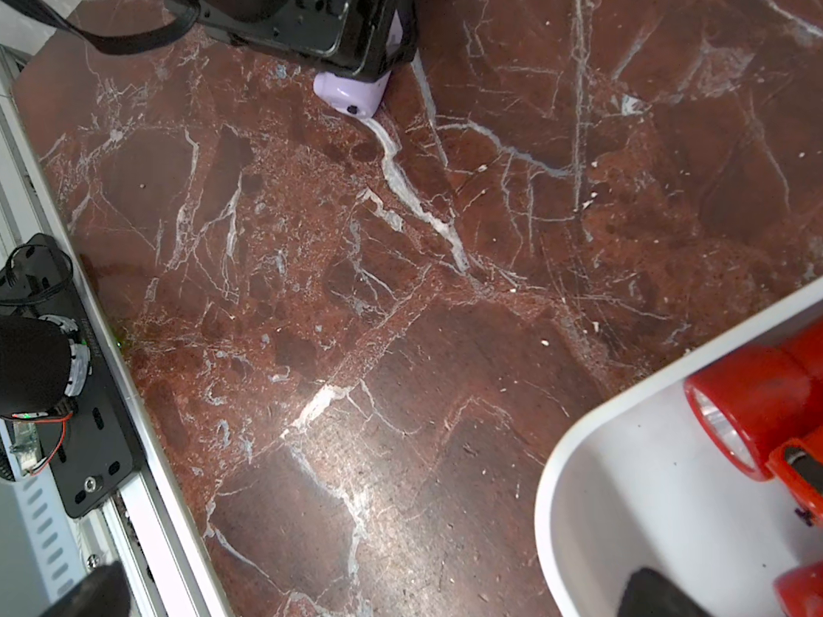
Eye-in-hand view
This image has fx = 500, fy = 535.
In this image, the red flashlight seen at (762, 395) sits on the gripper's right.
The off-center distance of the white storage tub seen at (644, 496) from the gripper centerline is 12.9 cm to the right.
